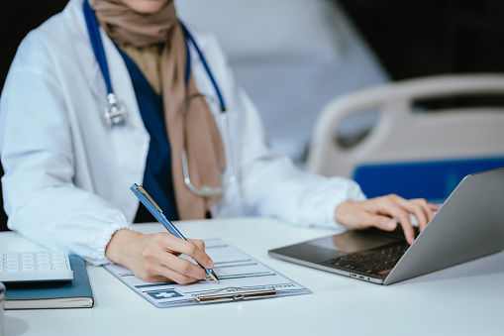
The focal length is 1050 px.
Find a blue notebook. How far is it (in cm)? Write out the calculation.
Position in the image: (52, 291)
Endpoints: (5, 300), (90, 284)
Size in pixels = √((90 - 5)² + (300 - 284)²) = 86 px
Actual size ≈ 10.5 cm
Depth = focal length × actual size / size in pixels = 1050 × 10.5 / 86 = 128.2 cm
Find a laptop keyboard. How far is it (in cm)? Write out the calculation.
Position in the image: (371, 259)
Endpoints: (324, 263), (407, 249)
Size in pixels = √((407 - 324)² + (263 - 249)²) = 84 px
Actual size ≈ 11.8 cm
Depth = focal length × actual size / size in pixels = 1050 × 11.8 / 84 = 147.5 cm
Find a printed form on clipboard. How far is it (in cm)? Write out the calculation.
Position in the image: (211, 291)
Endpoints: (110, 272), (308, 289)
Size in pixels = √((308 - 110)² + (289 - 272)²) = 199 px
Actual size ≈ 25.5 cm
Depth = focal length × actual size / size in pixels = 1050 × 25.5 / 199 = 134.5 cm
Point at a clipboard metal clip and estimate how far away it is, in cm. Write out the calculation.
Position in the image: (235, 294)
Endpoints: (194, 296), (275, 290)
Size in pixels = √((275 - 194)² + (296 - 290)²) = 81 px
Actual size ≈ 10.1 cm
Depth = focal length × actual size / size in pixels = 1050 × 10.1 / 81 = 130.9 cm
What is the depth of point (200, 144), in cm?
185.2
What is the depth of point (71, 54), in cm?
167.6
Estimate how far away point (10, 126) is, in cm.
157.7
